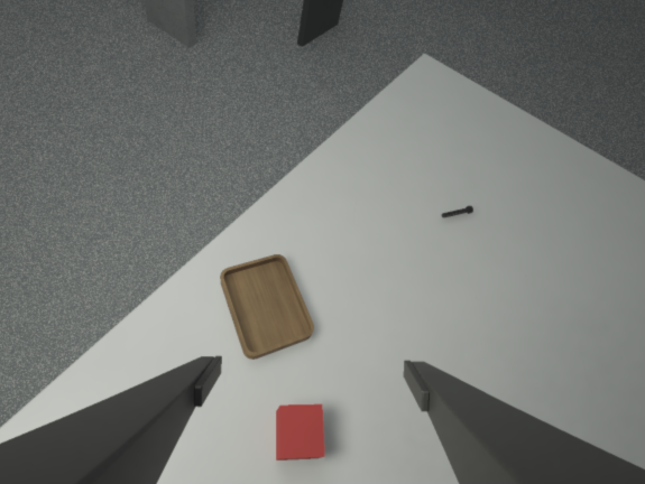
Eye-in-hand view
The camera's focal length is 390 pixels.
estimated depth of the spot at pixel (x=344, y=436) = 41.6 cm
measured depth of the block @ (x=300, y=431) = 37.5 cm
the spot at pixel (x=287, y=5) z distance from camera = 198.7 cm
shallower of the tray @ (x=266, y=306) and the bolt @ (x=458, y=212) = The tray
